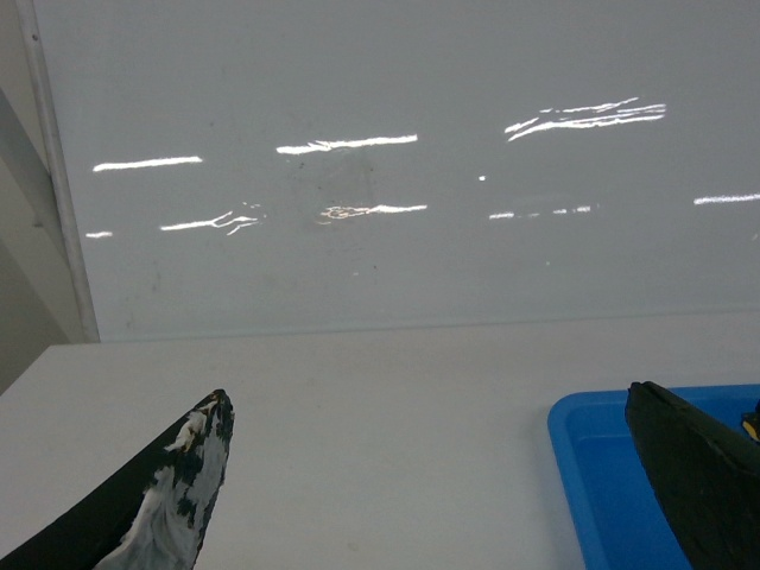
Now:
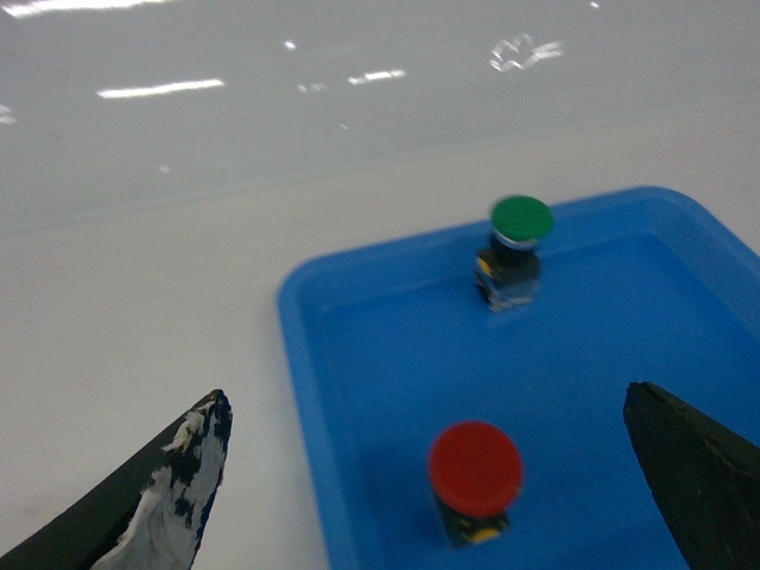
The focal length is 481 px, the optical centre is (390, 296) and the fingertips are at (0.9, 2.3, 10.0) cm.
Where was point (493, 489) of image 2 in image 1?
out of view
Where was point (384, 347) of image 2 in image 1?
[640, 484]
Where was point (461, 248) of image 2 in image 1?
[721, 408]
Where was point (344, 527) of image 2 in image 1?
out of view
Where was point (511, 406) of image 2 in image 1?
out of view
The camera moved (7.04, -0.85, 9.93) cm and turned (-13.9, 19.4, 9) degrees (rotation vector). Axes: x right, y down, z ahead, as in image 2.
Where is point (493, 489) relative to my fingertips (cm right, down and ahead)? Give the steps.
Match in image 1: out of view, so can't triangulate
Depth by eye ≈ 19.0 cm
Right of the camera = (x − centre x) × depth / focal length = (493 − 390) × 19.0 / 481 = 4.1 cm
Down from the camera = (y − centre y) × depth / focal length = (489 − 296) × 19.0 / 481 = 7.6 cm
From the fingertips = (right, down, depth) − fingertips = (4.1, 7.6, 19.0) − (0.9, 2.3, 10.0) = (3.2, 5.3, 9.0) cm
Would closing now pinch that exact spot? no
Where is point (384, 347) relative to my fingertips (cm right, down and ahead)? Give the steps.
Match in image 1: (640, 484)
Lens distortion: small
Corrected for the turn = (640, 484) rotated by (13.9, -19.4, -9) degrees = (464, 323)
Shift in x = 464 − 384 = 80 px
Pixels from centre = 464 − 390 = 74 px
Depth = (focal length × move right − pixels from centre × move ahead) / shift = (481 × 7.04 − 74 × 9.93) / 80 = (3386.24 − 734.82) / 80 = 2651.42 / 80 = 33.1 cm
Right of the camera = (x − centre x) × depth / focal length = (384 − 390) × 33.1 / 481 = -0.4 cm
Down from the camera = (y − centre y) × depth / focal length = (347 − 296) × 33.1 / 481 = 3.5 cm
From the fingertips = (right, down, depth) − fingertips = (-0.4, 3.5, 33.1) − (0.9, 2.3, 10.0) = (-1.3, 1.2, 23.1) cm
Would closing now pinch that exact spot? no
